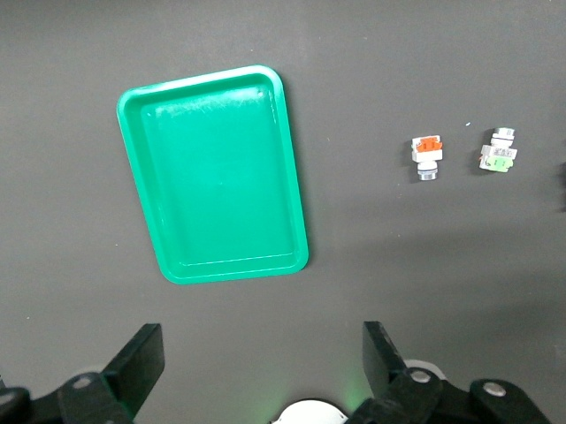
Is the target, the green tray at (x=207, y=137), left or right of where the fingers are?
left
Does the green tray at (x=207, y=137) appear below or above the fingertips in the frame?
above
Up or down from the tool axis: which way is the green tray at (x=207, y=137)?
up
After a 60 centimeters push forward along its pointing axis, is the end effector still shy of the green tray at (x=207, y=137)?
no
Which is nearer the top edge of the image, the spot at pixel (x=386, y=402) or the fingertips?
the fingertips
